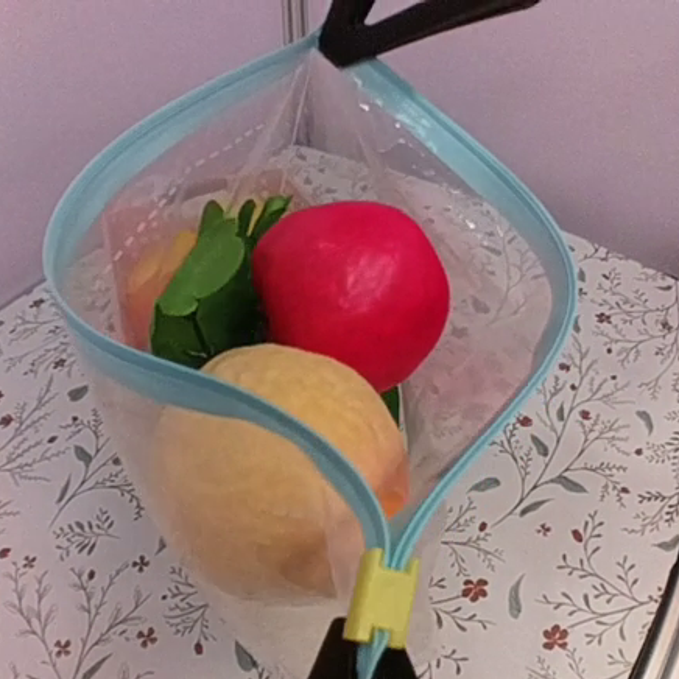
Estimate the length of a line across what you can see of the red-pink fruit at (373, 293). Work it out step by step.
Real size ≈ 7.2 cm
Opposite edges: (261, 239), (444, 327)
Size in pixels = √((444 - 261)² + (327 - 239)²) = 203 px
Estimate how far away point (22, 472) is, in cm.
37.6
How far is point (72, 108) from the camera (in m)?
0.527
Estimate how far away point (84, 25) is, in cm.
48.3
